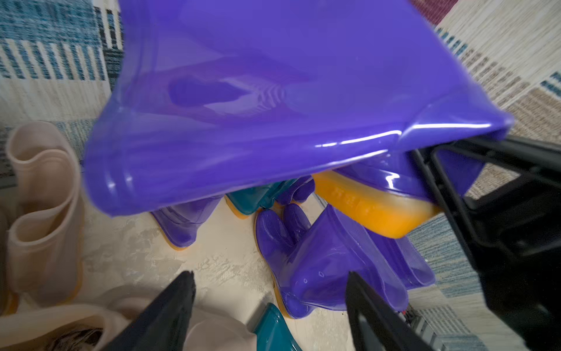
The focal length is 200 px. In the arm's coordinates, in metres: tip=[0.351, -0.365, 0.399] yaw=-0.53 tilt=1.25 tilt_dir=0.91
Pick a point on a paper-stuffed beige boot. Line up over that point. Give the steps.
Paper-stuffed beige boot: at (45, 232)
Spot straight below the gripper: (198, 340)
Error right in the picture ≈ -0.170 m
Error up in the picture ≈ 0.056 m
Picture right, in the arm's axes = (cos(yaw), sin(yaw)) = (cos(-0.53), sin(-0.53)) = (0.863, -0.506)
Picture up, in the arm's axes = (-sin(yaw), cos(yaw)) = (0.506, 0.863)
Move = error right × picture right + error up × picture up = -0.170 × (0.863, -0.506) + 0.056 × (0.506, 0.863) = (-0.118, 0.134) m
Target = tip + move = (0.351, -0.365) + (-0.118, 0.134) = (0.233, -0.231) m
Distance to move = √((-0.118)² + 0.134²) = 0.179 m
Lined up to begin with (within 0.02 m)? 0.179 ≥ 0.02, so no
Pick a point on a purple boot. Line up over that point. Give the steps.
Purple boot: at (312, 257)
Spot straight below the gripper: (198, 340)
Error right in the picture ≈ 0.159 m
Error up in the picture ≈ 0.104 m
Picture right, in the arm's axes = (cos(yaw), sin(yaw)) = (cos(-0.53), sin(-0.53)) = (0.863, -0.506)
Picture up, in the arm's axes = (-sin(yaw), cos(yaw)) = (0.506, 0.863)
Move = error right × picture right + error up × picture up = 0.159 × (0.863, -0.506) + 0.104 × (0.506, 0.863) = (0.190, 0.009) m
Target = tip + move = (0.351, -0.365) + (0.190, 0.009) = (0.541, -0.356) m
Distance to move = √(0.190² + 0.009²) = 0.190 m
Lined up to begin with (within 0.02 m)? 0.190 ≥ 0.02, so no
